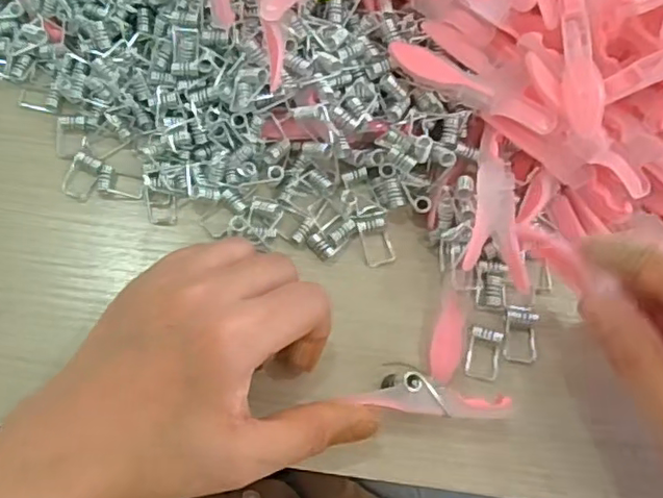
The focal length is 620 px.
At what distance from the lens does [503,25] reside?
0.299m

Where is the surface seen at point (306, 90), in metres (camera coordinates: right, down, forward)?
(-0.013, -0.075, 0.292)

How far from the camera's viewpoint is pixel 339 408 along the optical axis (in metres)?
0.240

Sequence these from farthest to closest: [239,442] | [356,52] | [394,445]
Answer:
[356,52]
[394,445]
[239,442]

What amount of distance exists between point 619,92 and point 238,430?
21.7 centimetres

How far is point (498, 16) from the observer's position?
0.960 ft

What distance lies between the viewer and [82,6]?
30.2 centimetres

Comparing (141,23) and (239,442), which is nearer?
(239,442)

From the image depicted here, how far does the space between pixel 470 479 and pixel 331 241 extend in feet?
0.376

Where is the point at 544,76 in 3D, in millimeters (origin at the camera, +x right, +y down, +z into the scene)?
(91, -76, 290)

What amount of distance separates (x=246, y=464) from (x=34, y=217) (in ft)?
0.500

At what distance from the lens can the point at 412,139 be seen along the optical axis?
0.296 meters

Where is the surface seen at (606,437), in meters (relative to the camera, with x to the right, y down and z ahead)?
(0.110, 0.077, 0.284)

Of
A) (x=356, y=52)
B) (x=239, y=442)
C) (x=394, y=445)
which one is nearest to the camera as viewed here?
(x=239, y=442)

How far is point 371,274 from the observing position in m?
0.297

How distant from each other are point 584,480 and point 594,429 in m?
0.021

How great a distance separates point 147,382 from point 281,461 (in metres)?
0.056

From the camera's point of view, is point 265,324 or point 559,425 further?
point 559,425

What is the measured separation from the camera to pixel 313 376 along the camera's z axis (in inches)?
10.80

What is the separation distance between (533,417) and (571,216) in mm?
93

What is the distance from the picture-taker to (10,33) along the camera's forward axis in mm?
294

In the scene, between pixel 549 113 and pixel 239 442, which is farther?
pixel 549 113

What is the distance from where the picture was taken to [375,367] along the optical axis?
11.10 inches
